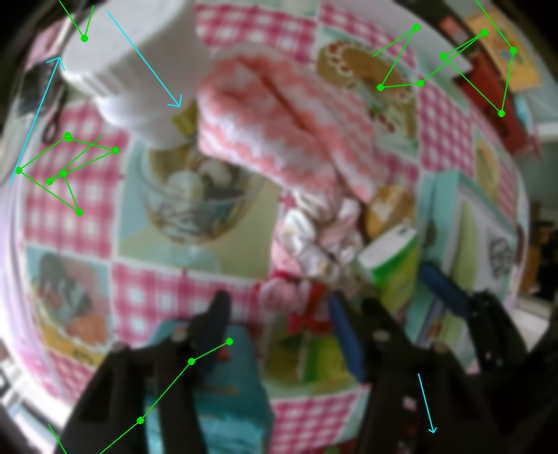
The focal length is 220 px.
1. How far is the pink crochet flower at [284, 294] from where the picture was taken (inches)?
Approx. 4.7 inches
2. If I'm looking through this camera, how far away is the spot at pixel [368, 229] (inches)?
Approx. 5.7 inches
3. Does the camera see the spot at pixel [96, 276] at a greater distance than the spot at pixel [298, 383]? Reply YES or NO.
NO
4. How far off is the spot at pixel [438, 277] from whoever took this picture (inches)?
Approx. 5.0 inches
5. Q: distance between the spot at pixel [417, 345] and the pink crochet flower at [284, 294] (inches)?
Approx. 6.7 inches
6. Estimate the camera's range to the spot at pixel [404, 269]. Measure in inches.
Approx. 5.0 inches
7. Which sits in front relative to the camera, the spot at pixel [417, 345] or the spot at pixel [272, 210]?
The spot at pixel [272, 210]
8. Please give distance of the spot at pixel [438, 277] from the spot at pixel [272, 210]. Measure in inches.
Approx. 5.3 inches
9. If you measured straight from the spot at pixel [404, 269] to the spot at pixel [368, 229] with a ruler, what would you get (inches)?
Approx. 1.6 inches
